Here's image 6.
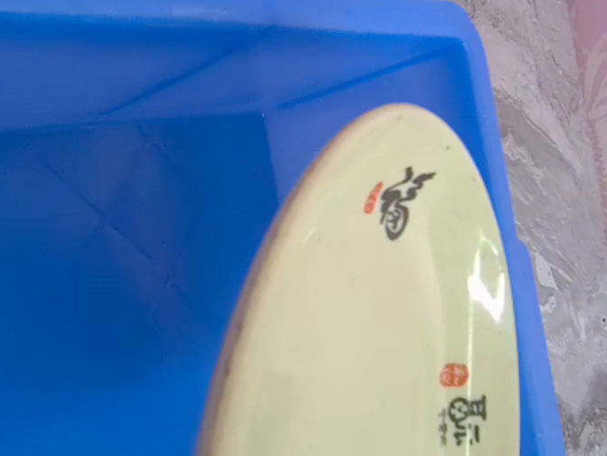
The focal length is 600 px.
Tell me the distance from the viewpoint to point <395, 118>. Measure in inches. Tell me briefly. From the lens, point <395, 118> is about 5.5 inches away.
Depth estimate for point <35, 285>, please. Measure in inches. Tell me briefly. The depth of point <35, 285> is 7.2 inches.
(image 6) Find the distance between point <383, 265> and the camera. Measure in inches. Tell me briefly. Point <383, 265> appears at a camera distance of 6.4 inches.
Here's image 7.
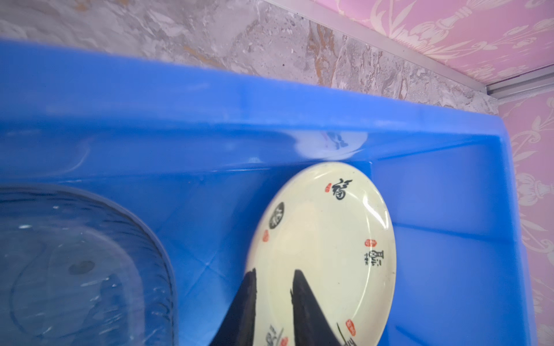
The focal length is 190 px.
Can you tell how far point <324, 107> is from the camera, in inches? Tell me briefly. The camera is separated from point <324, 107> by 2.4 inches.
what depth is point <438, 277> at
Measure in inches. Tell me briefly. Point <438, 277> sits 6.1 inches from the camera.
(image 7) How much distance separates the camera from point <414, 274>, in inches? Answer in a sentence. Relative to the camera, point <414, 274> sits at a depth of 6.7 inches.
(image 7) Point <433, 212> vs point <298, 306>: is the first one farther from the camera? yes
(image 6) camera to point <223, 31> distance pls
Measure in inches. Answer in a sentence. As far as I can tell, point <223, 31> is 5.2 inches from the camera.
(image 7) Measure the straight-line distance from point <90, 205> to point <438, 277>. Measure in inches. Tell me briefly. The Euclidean distance from point <90, 205> to point <438, 277> measures 9.4 inches.
